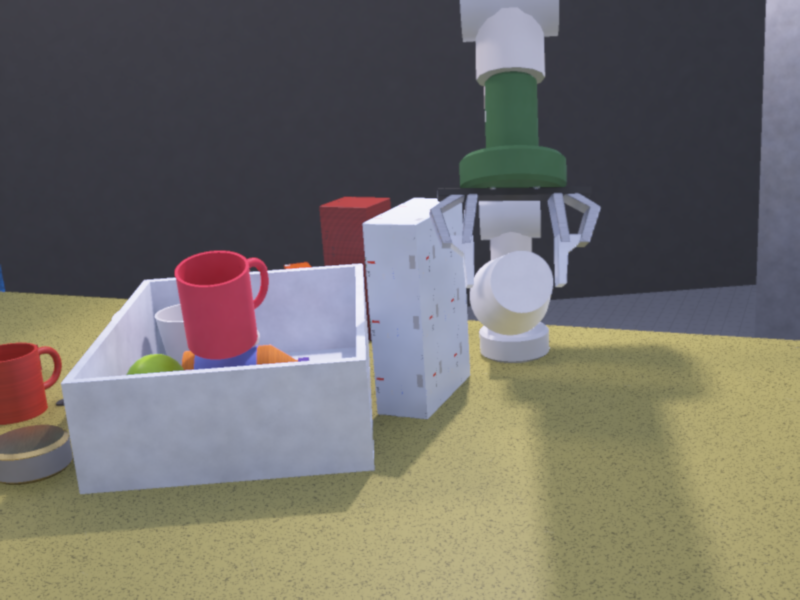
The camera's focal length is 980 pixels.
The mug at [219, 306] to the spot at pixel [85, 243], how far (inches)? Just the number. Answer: 117.7
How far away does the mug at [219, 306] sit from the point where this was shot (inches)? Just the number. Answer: 42.8
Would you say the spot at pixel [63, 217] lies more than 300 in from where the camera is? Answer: no
